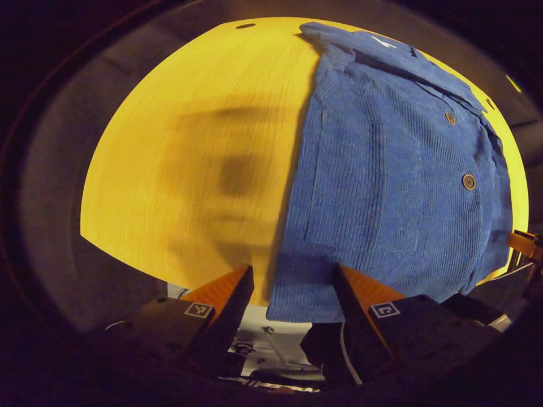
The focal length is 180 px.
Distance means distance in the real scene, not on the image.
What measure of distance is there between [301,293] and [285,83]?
24.5cm

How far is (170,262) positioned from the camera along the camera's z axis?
157mm

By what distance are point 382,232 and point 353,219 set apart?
0.101ft

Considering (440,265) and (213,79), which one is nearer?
(440,265)

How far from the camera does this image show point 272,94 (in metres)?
0.161

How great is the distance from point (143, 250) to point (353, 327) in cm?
21.6

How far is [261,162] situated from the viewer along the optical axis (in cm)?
15.4

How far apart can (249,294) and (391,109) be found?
0.254m

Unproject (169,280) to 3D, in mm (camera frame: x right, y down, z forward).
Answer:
(-112, 91, 157)

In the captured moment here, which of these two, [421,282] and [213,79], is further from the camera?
[213,79]

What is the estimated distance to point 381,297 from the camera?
7.9cm

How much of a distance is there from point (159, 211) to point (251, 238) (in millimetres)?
103

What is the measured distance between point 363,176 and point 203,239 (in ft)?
0.508

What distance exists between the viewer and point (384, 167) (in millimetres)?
136

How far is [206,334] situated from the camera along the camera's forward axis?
0.187 feet

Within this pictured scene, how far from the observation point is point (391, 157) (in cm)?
13.7

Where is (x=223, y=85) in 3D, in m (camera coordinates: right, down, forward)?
(-0.064, -0.162, 0.171)

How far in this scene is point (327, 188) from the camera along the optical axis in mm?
143

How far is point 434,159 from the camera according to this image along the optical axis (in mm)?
133

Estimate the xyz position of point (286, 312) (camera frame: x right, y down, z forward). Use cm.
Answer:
(1.1, 11.3, 13.8)
